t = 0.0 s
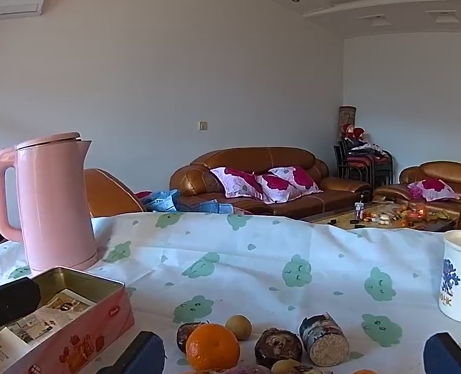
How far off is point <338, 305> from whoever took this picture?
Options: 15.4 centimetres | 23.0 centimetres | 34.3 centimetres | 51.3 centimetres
34.3 centimetres

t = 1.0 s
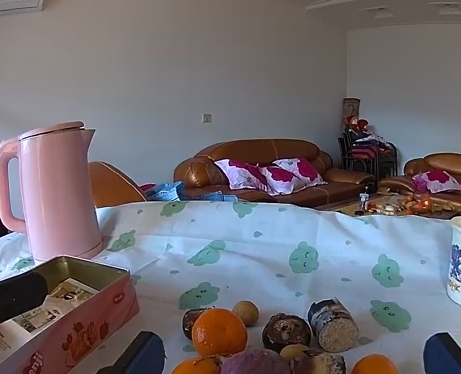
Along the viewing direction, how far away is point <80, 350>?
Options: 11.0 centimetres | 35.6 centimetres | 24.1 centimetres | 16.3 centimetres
24.1 centimetres

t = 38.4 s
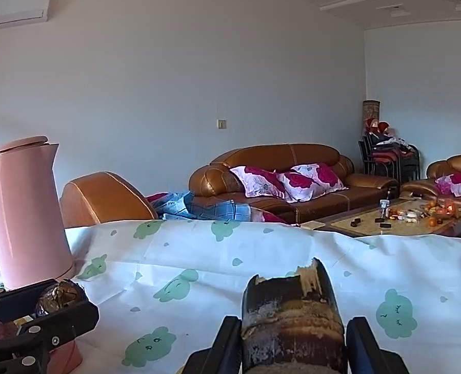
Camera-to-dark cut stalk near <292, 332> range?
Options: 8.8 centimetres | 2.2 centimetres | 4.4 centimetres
8.8 centimetres

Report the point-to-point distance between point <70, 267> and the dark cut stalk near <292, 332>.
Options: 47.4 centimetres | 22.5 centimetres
47.4 centimetres

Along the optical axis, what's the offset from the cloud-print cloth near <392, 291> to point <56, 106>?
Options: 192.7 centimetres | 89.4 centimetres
192.7 centimetres

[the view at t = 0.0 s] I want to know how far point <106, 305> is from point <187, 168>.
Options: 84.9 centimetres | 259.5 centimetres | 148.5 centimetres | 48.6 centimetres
259.5 centimetres

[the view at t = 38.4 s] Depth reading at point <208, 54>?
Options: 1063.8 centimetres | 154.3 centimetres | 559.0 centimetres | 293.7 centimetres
293.7 centimetres

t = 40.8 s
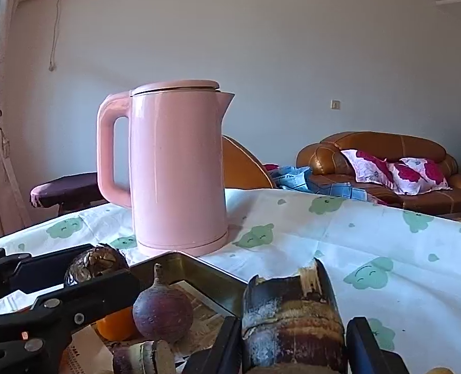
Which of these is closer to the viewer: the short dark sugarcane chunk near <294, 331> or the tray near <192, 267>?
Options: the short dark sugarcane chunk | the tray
the short dark sugarcane chunk

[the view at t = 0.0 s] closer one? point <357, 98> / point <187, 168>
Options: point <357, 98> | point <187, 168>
point <187, 168>

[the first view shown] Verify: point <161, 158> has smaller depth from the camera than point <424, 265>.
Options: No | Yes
No

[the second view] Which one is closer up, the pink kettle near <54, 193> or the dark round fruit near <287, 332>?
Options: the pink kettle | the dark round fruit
the dark round fruit

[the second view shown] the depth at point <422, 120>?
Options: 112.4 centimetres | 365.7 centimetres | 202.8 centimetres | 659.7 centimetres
365.7 centimetres

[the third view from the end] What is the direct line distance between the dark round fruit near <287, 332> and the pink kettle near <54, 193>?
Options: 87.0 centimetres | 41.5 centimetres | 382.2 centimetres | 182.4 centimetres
41.5 centimetres

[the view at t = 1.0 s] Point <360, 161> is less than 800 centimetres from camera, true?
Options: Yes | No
Yes

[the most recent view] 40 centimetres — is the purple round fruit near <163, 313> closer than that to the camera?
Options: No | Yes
Yes

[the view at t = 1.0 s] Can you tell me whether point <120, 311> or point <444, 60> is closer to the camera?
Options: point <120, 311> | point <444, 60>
point <120, 311>

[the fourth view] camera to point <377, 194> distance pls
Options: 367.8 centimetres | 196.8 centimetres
196.8 centimetres

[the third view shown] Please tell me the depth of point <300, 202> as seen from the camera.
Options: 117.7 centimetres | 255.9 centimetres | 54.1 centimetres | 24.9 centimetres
255.9 centimetres

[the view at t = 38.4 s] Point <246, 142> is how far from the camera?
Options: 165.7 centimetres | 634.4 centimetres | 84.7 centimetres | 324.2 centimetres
324.2 centimetres

